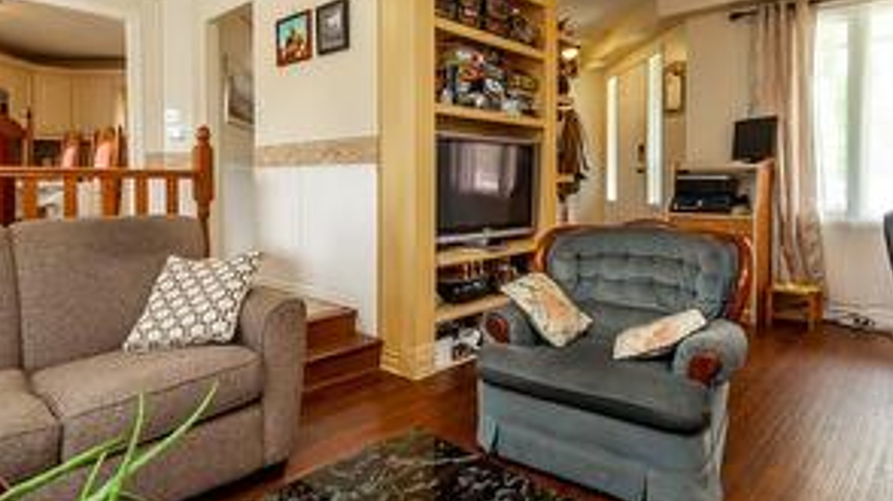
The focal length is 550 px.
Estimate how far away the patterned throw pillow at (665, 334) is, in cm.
193.8
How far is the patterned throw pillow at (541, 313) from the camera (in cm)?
219.6
